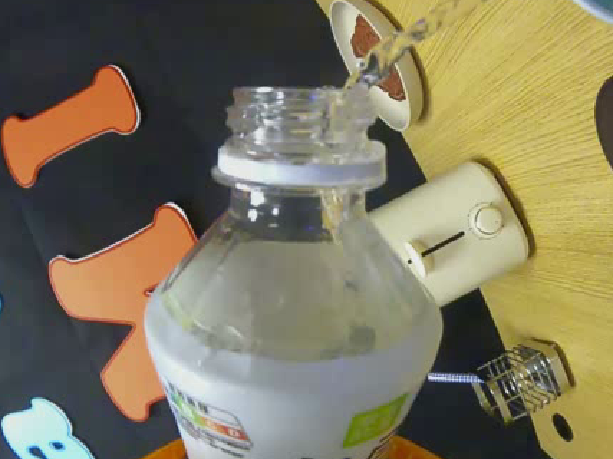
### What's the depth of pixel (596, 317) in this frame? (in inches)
13.5 in

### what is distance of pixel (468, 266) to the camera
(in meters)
0.390 m

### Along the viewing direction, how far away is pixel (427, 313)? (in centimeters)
8.9 cm

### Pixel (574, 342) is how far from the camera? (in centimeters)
39.8 cm

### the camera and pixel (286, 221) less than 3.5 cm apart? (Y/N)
N

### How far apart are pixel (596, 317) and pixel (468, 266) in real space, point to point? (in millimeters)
129 mm

